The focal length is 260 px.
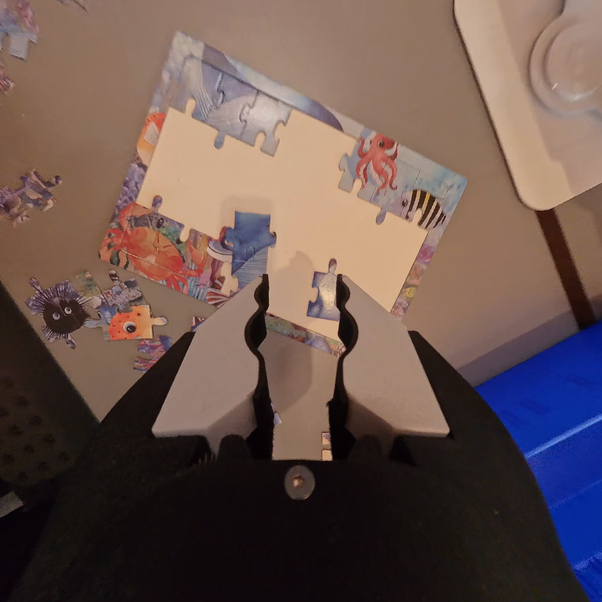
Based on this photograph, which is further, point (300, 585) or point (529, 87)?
point (529, 87)

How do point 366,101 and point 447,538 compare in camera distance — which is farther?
point 366,101

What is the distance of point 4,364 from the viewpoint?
24.0 centimetres

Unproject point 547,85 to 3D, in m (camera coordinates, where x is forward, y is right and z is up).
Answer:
(0.245, 0.231, 0.203)

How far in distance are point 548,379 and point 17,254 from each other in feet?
1.685

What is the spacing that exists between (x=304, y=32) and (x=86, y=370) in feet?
1.260

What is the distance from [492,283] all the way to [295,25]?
12.27 inches

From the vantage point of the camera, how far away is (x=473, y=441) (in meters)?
0.060

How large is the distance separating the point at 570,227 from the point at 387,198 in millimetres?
198

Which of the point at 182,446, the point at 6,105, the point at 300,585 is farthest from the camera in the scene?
the point at 6,105

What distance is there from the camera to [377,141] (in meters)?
0.252

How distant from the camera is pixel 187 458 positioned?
56 mm

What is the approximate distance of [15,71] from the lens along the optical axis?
231 mm

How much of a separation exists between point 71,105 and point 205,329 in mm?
290

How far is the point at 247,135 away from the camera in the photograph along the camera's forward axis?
245 millimetres

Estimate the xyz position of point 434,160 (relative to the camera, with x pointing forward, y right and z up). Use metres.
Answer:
(0.257, 0.131, 0.138)

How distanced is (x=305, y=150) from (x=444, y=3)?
0.181 m

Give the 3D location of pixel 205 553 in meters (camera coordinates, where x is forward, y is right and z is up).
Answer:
(0.041, -0.015, -0.040)

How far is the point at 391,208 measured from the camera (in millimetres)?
259

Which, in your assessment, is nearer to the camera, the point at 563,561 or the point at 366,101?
the point at 563,561

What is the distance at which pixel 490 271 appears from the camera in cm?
27.3

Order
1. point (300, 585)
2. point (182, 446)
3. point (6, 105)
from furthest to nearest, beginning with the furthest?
point (6, 105) → point (182, 446) → point (300, 585)

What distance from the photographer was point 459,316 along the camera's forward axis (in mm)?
277
